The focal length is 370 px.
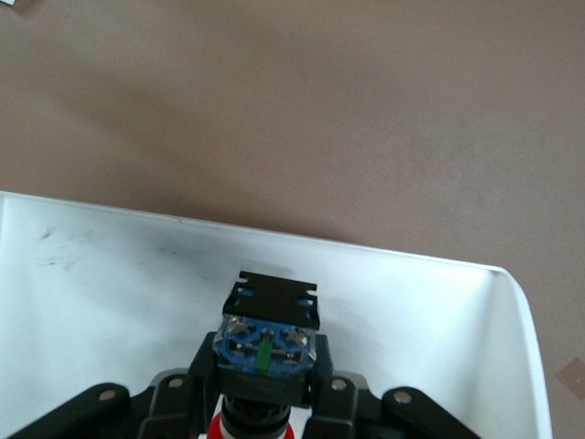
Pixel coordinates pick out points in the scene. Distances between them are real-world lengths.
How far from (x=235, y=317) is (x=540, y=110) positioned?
0.973 ft

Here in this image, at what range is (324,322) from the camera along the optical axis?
21.7cm

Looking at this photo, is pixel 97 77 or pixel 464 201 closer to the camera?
pixel 464 201

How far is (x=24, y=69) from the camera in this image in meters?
0.332

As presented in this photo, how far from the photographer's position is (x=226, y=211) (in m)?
0.321

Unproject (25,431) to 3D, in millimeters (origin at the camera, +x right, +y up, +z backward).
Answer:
(-69, -55, -93)

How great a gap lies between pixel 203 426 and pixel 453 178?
0.263 meters

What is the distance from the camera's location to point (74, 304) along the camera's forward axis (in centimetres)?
21.9

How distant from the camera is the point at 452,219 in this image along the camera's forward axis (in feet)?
0.993

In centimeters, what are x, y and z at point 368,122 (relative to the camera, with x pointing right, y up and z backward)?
(6.3, 8.1, -30.5)

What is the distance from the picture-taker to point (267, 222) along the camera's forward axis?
1.044ft

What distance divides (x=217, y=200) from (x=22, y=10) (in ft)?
0.810

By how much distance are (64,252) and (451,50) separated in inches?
12.49

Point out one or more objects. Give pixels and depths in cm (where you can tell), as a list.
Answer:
- red button [218, 435]
- white drawer floor [102, 306]: 21.9 cm

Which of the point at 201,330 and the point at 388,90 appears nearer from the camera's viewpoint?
the point at 201,330

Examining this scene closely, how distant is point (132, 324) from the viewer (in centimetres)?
21.9

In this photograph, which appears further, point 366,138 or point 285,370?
point 366,138

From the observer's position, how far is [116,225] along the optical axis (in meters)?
0.222
